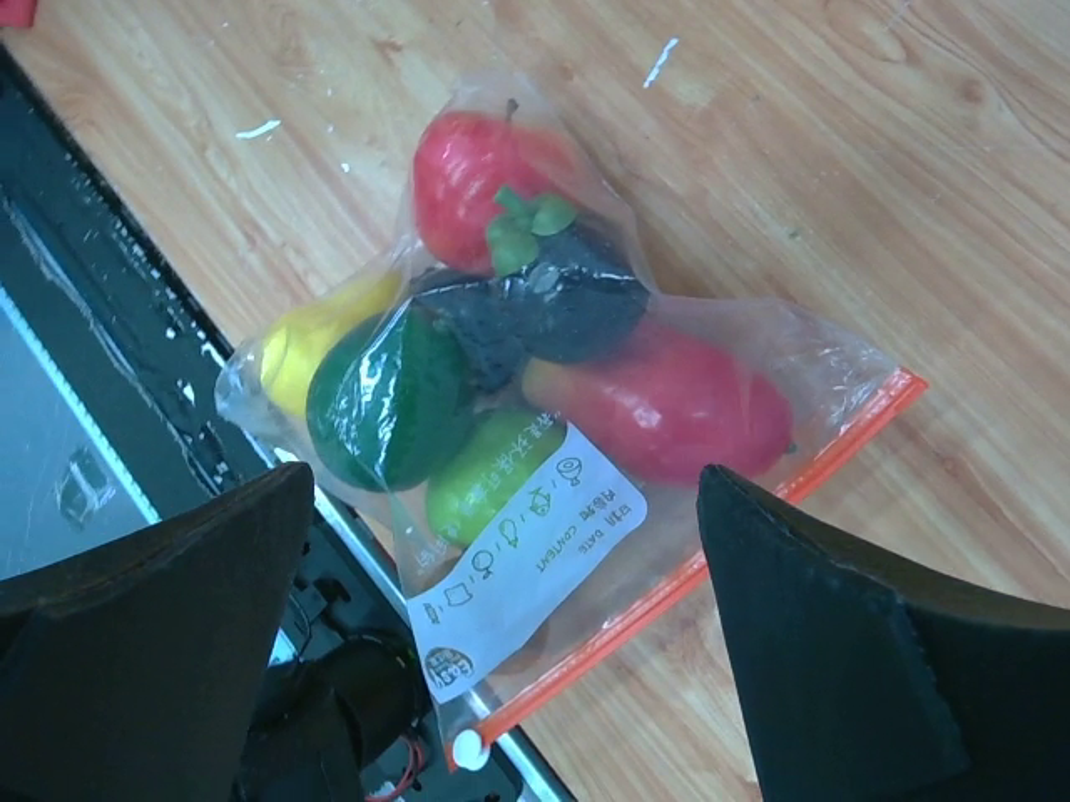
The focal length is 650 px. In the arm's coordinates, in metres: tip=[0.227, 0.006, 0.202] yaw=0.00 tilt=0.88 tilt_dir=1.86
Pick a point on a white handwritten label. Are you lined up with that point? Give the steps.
White handwritten label: at (577, 505)
Spot straight below the gripper: (614, 433)
Error right in the image ≈ -0.016 m
Error up in the image ≈ -0.031 m
Image right, in the arm's axes = (cos(yaw), sin(yaw)) = (cos(0.00), sin(0.00)) = (1.000, 0.000)
Image up, in the arm's axes = (-sin(yaw), cos(yaw)) = (0.000, 1.000)
Move = error right * image right + error up * image up = -0.016 * (1.000, 0.000) + (-0.031) * (0.000, 1.000) = (-0.016, -0.031) m
New position = tip + move = (0.227, 0.006) + (-0.016, -0.031) = (0.211, -0.025) m
Length of the move = sqrt((-0.016)^2 + (-0.031)^2) = 0.035 m
Lined up (within 0.02 m)? 0.035 >= 0.02, so no
